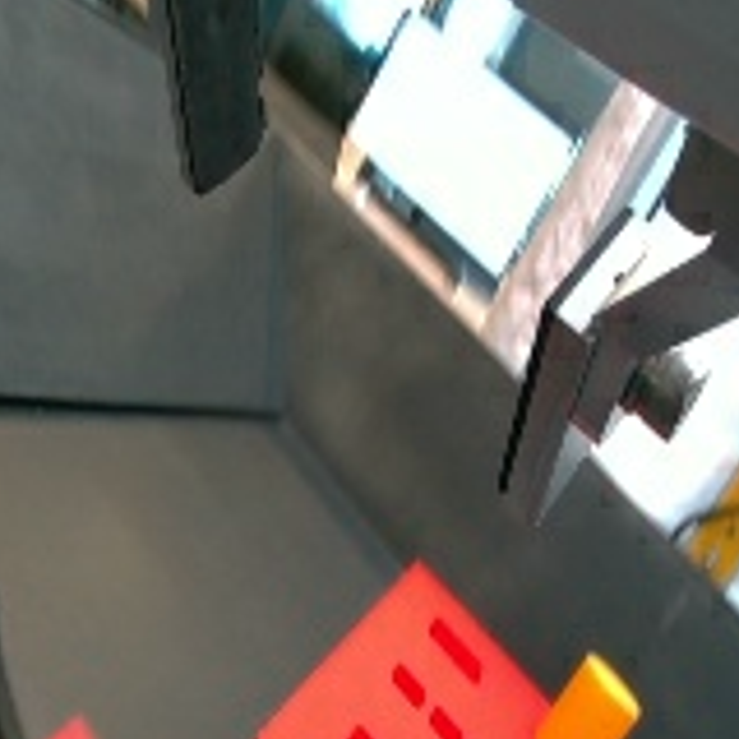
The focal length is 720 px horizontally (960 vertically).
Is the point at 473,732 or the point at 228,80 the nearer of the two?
the point at 228,80

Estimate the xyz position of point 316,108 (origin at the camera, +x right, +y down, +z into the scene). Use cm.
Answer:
(-26.2, -95.0, 357.2)

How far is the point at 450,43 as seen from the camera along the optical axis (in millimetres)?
2666

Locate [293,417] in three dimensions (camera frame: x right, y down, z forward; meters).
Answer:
(-0.068, 0.033, 0.641)

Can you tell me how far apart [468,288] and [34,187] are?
2.496m

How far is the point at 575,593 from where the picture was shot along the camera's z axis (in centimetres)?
54.6

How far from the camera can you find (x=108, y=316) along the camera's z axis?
1.535 ft

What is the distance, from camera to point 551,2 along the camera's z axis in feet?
0.230

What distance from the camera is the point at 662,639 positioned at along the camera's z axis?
523 millimetres

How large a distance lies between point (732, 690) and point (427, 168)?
2.259 metres

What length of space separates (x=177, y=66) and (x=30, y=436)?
0.977 feet

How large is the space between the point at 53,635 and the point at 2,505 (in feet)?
0.215

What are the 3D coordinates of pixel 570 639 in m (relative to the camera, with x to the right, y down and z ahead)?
(0.151, 0.153, 0.540)

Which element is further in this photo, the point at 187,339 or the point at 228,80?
the point at 187,339

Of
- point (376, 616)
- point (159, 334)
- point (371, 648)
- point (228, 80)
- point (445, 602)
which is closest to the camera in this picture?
point (228, 80)

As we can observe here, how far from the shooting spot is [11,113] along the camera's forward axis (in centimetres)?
42.0

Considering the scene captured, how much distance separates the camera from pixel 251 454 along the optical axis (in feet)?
1.809

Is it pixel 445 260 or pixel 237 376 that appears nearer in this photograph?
pixel 237 376

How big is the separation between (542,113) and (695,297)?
2581mm

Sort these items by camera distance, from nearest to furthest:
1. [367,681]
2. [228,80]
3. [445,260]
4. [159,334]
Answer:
[228,80] < [367,681] < [159,334] < [445,260]

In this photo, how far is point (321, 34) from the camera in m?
3.661

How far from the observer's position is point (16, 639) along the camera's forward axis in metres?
0.290

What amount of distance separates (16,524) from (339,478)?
0.316 meters
